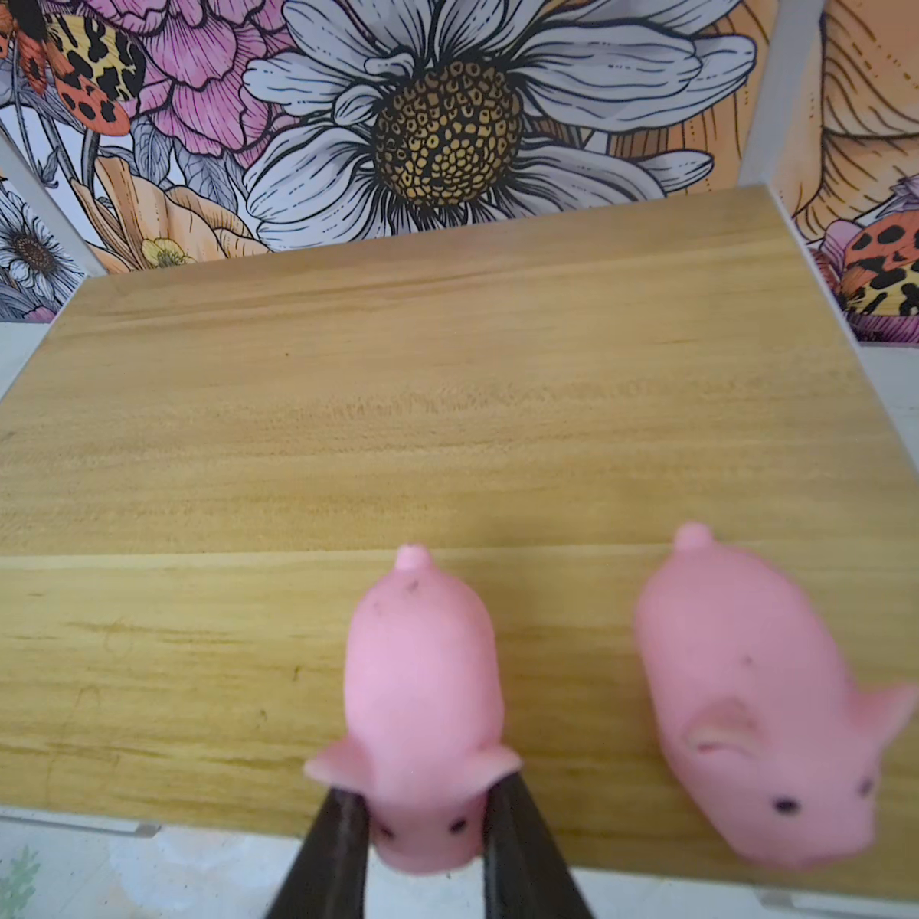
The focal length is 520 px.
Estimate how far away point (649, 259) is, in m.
0.175
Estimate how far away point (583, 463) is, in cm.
13.6
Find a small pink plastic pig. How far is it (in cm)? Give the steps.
Position in the image: (773, 735)
Edge pixels: (687, 789), (825, 627)
Apparent size = √((825 − 687)² + (789 − 627)²) = 213 px
Real size ≈ 3.3 cm
Depth = focal length × real size ÷ apparent size = 520 × 3.3 ÷ 213 = 8.1 cm
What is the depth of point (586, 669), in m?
0.108
